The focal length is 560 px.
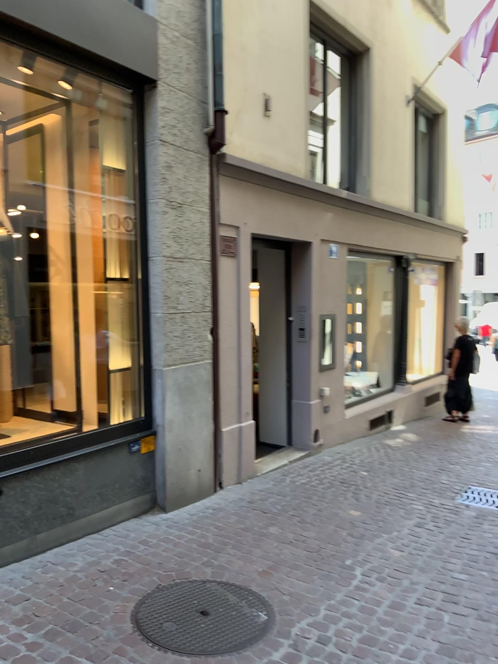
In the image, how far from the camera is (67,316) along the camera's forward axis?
4.55m

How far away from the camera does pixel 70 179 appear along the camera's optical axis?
4.53 meters

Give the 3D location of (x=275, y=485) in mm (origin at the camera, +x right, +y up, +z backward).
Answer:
(220, -1367, -4906)

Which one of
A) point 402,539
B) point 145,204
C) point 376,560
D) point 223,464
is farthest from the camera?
point 223,464

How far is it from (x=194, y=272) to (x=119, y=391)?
3.62ft

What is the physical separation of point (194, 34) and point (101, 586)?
3.97 meters

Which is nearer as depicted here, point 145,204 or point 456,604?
point 456,604

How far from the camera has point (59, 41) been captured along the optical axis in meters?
3.49

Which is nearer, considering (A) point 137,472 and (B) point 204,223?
(A) point 137,472

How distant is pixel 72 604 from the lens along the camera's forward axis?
2836 millimetres

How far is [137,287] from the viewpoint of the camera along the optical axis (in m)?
4.18

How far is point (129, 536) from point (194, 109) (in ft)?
10.6

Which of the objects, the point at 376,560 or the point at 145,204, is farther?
the point at 145,204

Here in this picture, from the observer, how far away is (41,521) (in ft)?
11.2

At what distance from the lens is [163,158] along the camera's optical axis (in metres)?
4.12

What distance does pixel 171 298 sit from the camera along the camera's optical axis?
4234 millimetres

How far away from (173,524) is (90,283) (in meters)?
2.01

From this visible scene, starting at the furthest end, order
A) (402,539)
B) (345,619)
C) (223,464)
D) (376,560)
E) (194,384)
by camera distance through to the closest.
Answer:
(223,464), (194,384), (402,539), (376,560), (345,619)

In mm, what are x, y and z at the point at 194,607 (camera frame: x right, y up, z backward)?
(-285, -1421, -2855)

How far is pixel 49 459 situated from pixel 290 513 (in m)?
1.85

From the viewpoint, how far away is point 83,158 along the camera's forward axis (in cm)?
453

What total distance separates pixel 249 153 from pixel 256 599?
356cm

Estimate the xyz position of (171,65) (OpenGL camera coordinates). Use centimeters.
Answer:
(-59, 199, -418)
